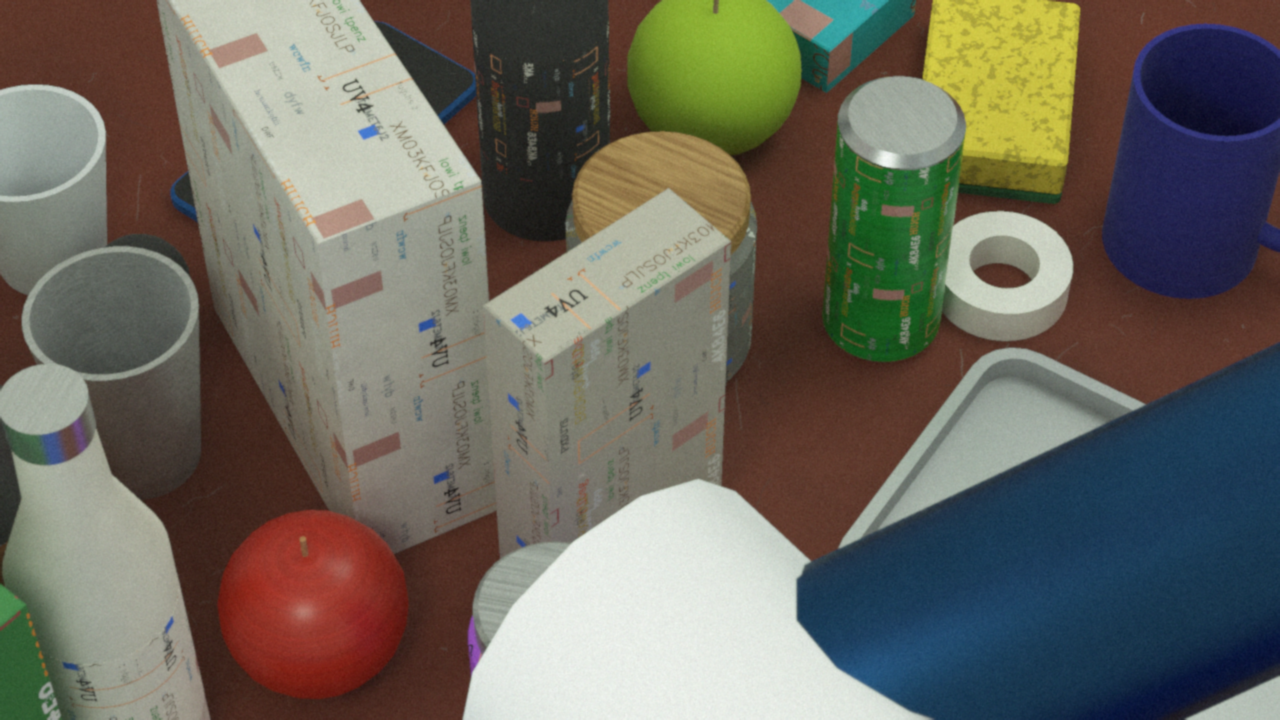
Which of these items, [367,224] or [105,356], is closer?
[367,224]

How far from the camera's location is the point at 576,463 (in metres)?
1.055

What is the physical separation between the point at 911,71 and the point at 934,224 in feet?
0.667

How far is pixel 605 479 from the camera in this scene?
1.078m

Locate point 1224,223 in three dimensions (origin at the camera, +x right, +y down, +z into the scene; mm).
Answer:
(258, -60, 1204)

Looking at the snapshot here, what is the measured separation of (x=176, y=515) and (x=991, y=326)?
36.8cm

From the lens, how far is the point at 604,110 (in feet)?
4.012

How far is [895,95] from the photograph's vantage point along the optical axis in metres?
1.136

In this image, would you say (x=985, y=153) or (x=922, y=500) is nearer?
(x=922, y=500)

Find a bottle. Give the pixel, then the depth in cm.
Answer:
[92, 564], 95.2 cm

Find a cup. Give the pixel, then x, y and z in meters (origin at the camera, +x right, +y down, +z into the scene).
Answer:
[123, 333], at (-0.220, -0.011, 1.165)

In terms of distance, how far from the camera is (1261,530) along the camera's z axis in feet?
2.198

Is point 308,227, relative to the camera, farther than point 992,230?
No

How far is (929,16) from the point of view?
1.358 metres

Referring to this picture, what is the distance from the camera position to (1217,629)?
2.213 ft

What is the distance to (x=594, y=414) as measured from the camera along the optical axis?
104.1 cm

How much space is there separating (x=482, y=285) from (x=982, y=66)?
348 millimetres

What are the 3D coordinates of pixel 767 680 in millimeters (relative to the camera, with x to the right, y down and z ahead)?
(32, 79, 676)

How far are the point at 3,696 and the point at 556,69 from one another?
0.391 meters
